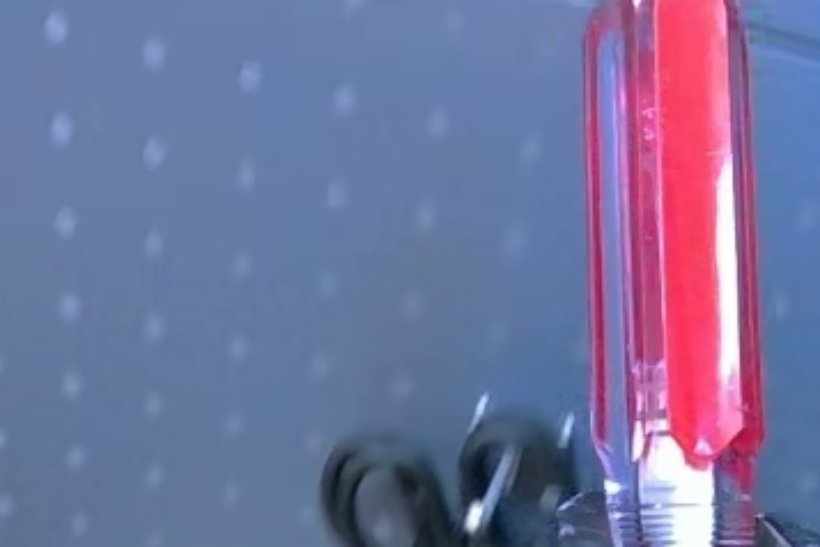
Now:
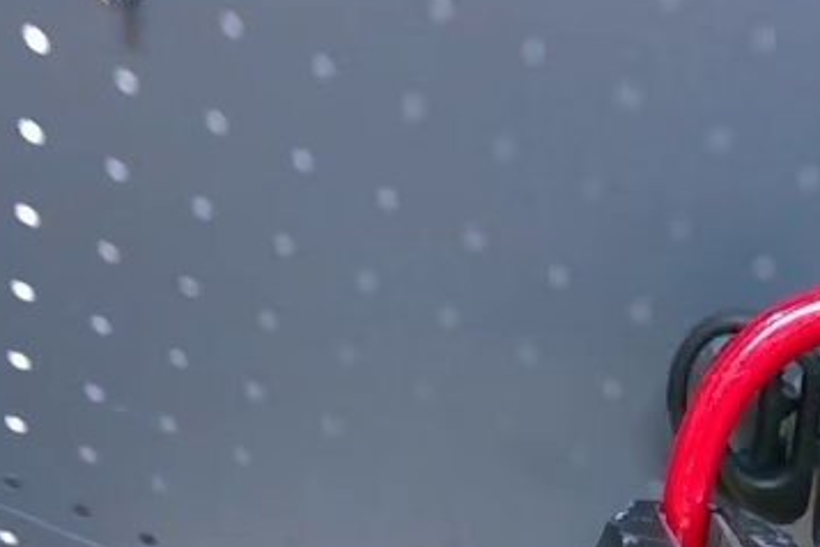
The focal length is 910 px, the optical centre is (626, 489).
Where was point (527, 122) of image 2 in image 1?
[191, 339]
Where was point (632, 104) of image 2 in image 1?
[269, 311]
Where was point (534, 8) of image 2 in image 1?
[167, 251]
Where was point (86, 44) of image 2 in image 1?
out of view
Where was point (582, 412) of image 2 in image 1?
out of view
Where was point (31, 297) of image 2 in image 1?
out of view
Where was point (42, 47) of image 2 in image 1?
out of view
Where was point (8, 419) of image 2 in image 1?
out of view
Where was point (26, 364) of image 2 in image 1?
out of view
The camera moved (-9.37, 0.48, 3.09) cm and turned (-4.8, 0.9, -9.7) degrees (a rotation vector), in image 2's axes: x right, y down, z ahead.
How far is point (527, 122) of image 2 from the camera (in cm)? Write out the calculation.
In image 1: (191, 339)
Lens distortion: small
Without the rotation = (191, 339) rotated by (4.8, -0.9, 9.7) degrees = (203, 183)
Parallax in x = 203 - 527 = -324 px
Pixels from centre = 203 - 626 = -423 px
Depth = (focal length × move right - pixels from centre × move ahead) / parallax = (910 × (-9.37) - (-423) × 3.09) / (-324) = (-8526.7 - (-1307.07)) / (-324) = -7219.63 / (-324) = 22.3 cm
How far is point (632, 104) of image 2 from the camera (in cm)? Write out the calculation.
In image 1: (269, 311)
Lens distortion: small
Without the rotation = (269, 311) rotated by (4.8, -0.9, 9.7) degrees = (287, 168)
Parallax in x = 287 - 632 = -345 px
Pixels from centre = 287 - 626 = -339 px
Depth = (focal length × move right - pixels from centre × move ahead) / parallax = (910 × (-9.37) - (-339) × 3.09) / (-345) = (-8526.7 - (-1047.51)) / (-345) = -7479.19 / (-345) = 21.7 cm
